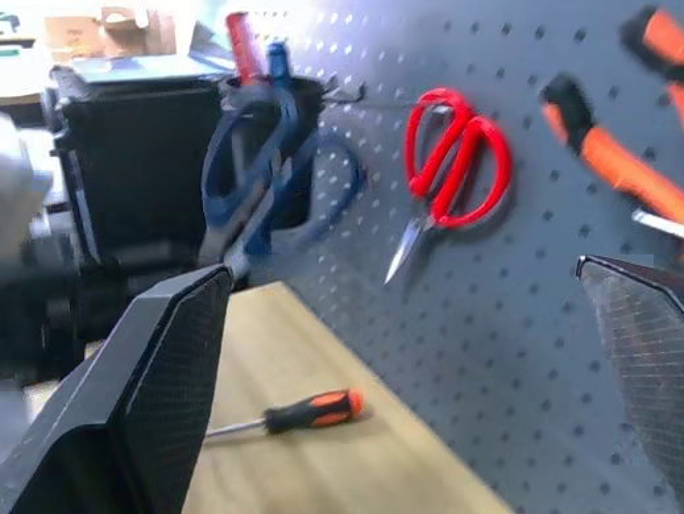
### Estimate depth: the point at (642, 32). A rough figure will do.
17 cm

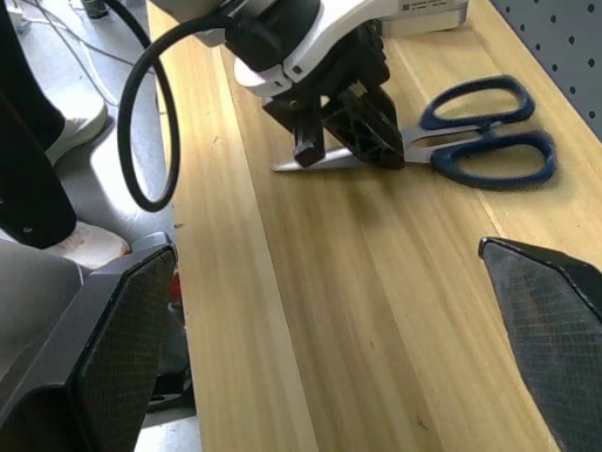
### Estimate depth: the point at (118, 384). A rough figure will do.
7 cm

